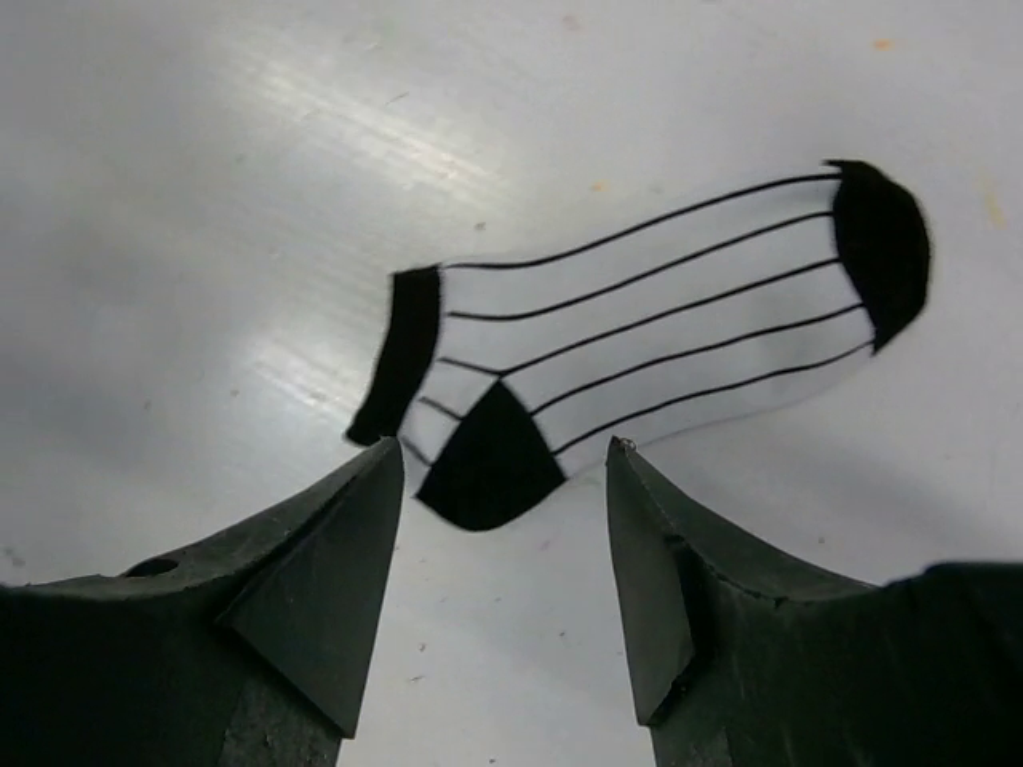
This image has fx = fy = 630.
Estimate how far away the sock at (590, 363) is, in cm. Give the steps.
True size ≈ 21.8 cm
Endpoints: (353, 424), (927, 277)
Size in the image = √((927 - 353)² + (424 - 277)²) = 593 px
Depth = focal length × true size / size in the image = 630 × 21.8 / 593 = 23.2 cm
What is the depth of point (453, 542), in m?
0.243
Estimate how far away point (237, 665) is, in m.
0.067
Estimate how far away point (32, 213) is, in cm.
22.5
